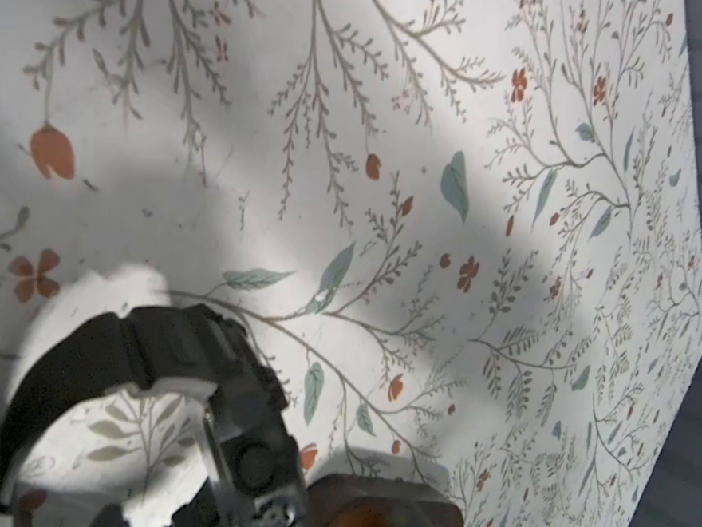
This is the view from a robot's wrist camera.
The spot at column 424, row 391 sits 10 inches from the camera.
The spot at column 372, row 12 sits 7 inches from the camera.
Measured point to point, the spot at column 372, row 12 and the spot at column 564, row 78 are 6 inches apart.
